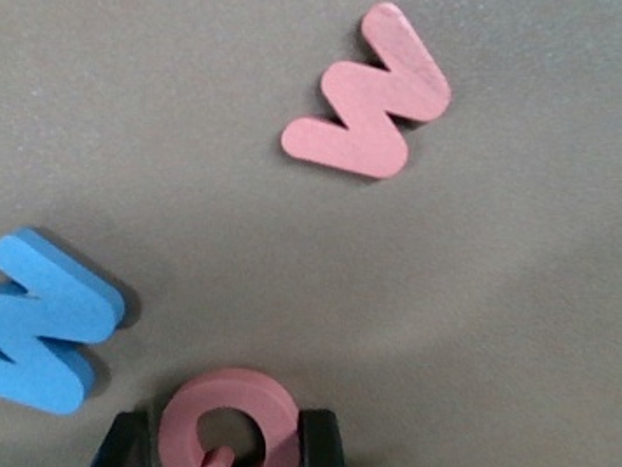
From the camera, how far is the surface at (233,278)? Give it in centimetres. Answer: 15.1 cm.
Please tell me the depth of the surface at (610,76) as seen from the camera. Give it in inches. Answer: 5.5 in.
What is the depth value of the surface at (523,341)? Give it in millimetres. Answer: 152 mm.
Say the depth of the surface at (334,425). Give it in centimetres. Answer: Close to 15.0 cm.
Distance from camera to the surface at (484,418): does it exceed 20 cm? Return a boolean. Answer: False
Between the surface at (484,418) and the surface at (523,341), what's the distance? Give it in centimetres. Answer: Approximately 2.0 cm.
